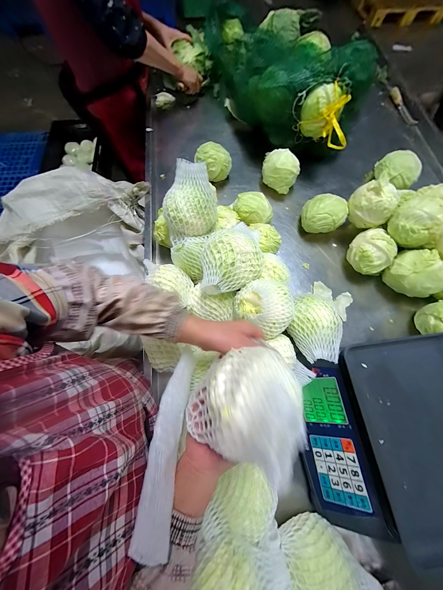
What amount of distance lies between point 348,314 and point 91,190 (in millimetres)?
805

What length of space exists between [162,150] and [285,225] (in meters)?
0.535

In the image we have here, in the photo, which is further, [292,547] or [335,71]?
[335,71]

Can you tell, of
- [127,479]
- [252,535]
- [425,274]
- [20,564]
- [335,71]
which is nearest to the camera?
[20,564]

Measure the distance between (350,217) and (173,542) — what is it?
0.739 m

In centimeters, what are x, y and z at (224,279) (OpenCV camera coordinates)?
(0.5, -3.0, 39.3)

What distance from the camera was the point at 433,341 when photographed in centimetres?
40.1

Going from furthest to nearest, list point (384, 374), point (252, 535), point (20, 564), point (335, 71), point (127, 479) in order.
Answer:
point (335, 71)
point (384, 374)
point (252, 535)
point (127, 479)
point (20, 564)

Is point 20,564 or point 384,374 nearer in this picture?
point 20,564

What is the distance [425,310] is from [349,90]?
0.624 metres

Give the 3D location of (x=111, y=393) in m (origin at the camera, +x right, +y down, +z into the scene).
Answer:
(-0.127, 0.114, 0.229)

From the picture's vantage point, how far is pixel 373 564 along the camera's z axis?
397mm

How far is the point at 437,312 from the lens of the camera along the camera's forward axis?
0.467 m

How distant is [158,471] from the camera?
0.230 m

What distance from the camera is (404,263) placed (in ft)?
1.644

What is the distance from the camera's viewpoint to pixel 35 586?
11.8cm

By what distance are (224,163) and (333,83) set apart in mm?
342

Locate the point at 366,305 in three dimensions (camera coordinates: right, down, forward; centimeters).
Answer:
(42.2, 3.0, 57.6)

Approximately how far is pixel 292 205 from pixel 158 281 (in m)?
0.524

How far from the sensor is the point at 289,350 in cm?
43.0

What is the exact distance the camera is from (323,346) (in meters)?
0.424

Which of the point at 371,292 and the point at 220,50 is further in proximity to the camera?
the point at 220,50

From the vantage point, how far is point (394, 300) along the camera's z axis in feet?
1.858
